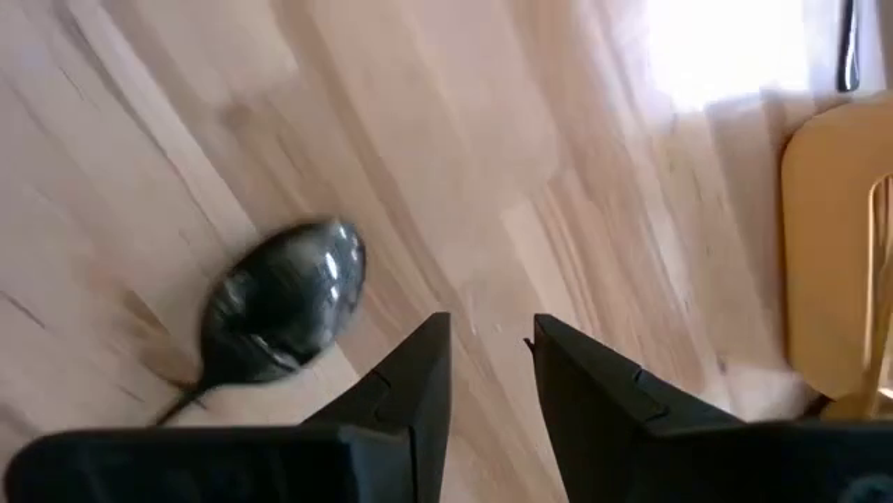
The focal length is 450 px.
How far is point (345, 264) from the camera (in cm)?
17.0
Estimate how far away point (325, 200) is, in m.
0.172
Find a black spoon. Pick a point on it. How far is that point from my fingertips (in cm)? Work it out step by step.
Where the fingertips would meet: at (499, 328), depth ≈ 10.9 cm
Black spoon: at (283, 299), depth ≈ 16.1 cm
Ahead = object depth - fingertip depth = 16.1 - 10.9 = 5.2 cm
Right of the fingertips ≈ -7.2 cm
Down from the fingertips ≈ -0.1 cm
Distance = √(ahead² + right² + down²) = √(5.2² + (-7.2)² + (-0.1)²) = 8.9 cm
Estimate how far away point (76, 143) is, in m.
0.140
